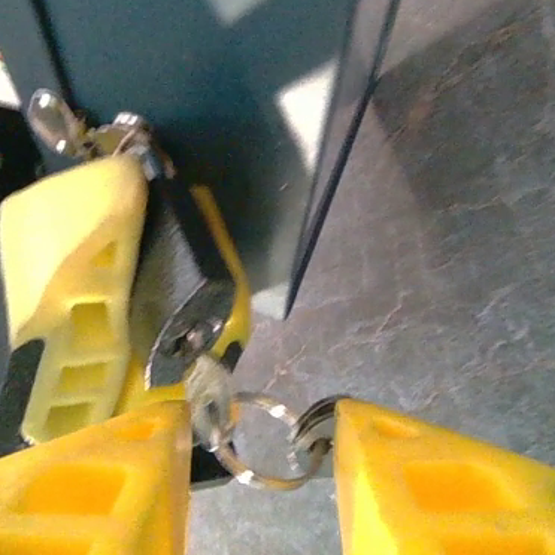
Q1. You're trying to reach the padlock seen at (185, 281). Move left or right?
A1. Left

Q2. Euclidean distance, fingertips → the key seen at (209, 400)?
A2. 0.5 in

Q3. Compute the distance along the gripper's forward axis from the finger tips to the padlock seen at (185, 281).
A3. 0.7 in

